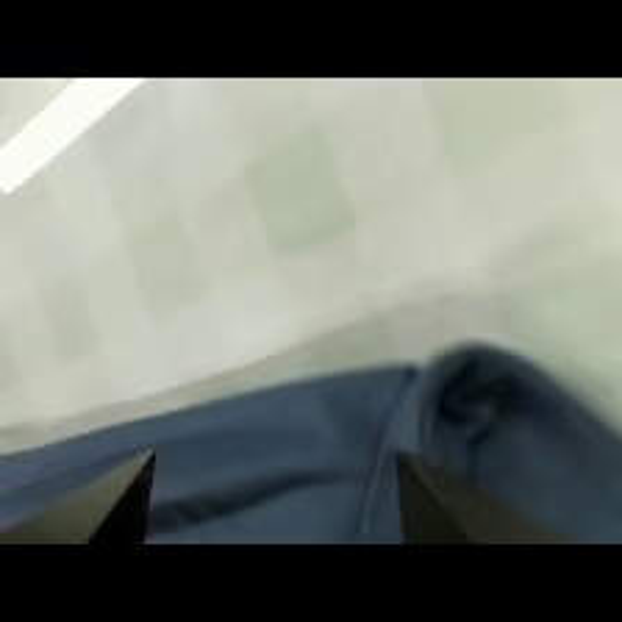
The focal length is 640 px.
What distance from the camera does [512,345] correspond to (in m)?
0.209

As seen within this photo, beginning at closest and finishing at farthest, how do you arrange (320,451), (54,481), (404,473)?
(404,473) → (320,451) → (54,481)

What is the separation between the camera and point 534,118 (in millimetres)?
189

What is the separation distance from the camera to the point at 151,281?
11.56 inches

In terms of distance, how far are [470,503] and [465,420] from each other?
75 mm

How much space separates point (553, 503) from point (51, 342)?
258mm

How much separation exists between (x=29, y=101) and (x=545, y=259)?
0.830 ft

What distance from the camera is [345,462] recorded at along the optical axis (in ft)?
0.839

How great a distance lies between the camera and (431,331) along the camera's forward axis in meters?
0.223

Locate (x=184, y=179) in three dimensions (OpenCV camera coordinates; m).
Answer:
(-0.036, -0.071, 0.270)

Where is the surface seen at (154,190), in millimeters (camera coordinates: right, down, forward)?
(-51, -69, 281)

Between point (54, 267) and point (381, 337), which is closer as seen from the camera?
point (381, 337)

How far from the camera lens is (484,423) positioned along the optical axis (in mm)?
221

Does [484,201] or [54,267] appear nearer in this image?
[484,201]

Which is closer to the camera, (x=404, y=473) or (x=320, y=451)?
(x=404, y=473)

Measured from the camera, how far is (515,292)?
204 millimetres

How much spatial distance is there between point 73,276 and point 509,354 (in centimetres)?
21.6

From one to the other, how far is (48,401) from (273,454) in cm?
15.2

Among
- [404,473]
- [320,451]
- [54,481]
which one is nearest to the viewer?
[404,473]

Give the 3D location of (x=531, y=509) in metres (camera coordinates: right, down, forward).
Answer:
(0.089, 0.056, 0.216)

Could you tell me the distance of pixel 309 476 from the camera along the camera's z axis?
26.8 centimetres

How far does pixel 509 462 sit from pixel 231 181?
0.149m

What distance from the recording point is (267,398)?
26.9cm
